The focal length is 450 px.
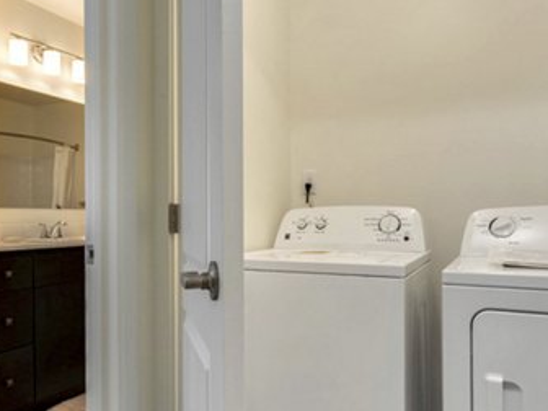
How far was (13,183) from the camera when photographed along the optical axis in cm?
285

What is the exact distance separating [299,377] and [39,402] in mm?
1647

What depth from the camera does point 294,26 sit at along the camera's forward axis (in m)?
2.35

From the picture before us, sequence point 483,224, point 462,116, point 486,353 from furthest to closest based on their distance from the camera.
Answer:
1. point 462,116
2. point 483,224
3. point 486,353

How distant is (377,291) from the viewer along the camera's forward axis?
1.34 meters

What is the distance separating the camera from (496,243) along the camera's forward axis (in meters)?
1.61

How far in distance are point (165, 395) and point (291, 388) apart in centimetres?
41

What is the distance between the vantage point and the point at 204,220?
81 centimetres

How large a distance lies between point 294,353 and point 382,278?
1.26ft

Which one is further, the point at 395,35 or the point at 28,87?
the point at 28,87

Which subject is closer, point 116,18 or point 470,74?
point 116,18

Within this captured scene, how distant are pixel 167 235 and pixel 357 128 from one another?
1.21 m

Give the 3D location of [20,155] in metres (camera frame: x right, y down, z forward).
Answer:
(-1.64, -0.31, 2.92)

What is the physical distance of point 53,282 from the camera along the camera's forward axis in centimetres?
241

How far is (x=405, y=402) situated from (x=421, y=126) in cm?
124

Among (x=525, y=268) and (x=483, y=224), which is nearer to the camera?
(x=525, y=268)

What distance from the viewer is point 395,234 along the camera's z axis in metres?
1.80

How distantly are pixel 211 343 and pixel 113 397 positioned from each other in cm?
62

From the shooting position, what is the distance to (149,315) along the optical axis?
1282 millimetres

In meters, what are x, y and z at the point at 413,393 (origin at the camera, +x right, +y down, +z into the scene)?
(0.46, 0.63, 1.44)

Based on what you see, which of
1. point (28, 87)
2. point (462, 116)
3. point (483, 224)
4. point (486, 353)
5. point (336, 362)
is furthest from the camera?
point (28, 87)

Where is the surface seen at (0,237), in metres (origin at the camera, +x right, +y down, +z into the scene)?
(-1.65, 0.20, 2.68)

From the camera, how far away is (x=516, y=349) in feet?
3.66
